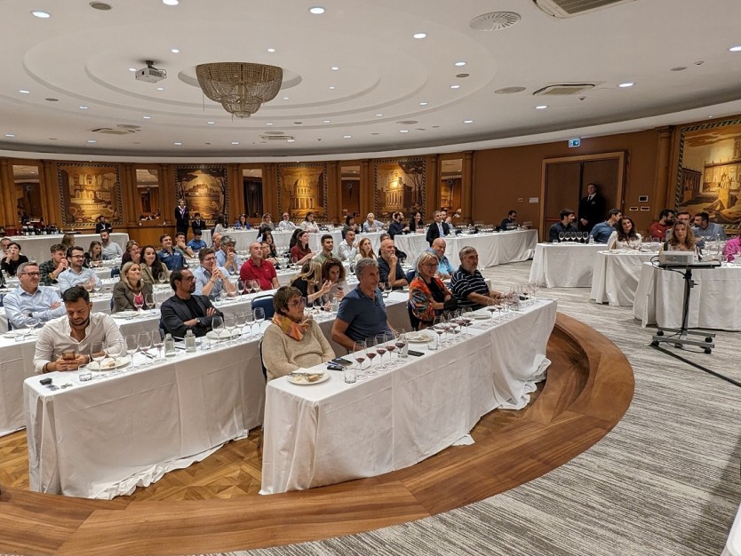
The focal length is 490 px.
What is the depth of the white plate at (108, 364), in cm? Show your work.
Edges: (86, 365), (130, 362)
Real size ≈ 31.0 cm
Size in the image = sqrt((130 - 86)^2 + (365 - 362)^2) = 44 px
Distance = focal length * real size / size in the image = 490 * 31.0 / 44 = 345.2 cm
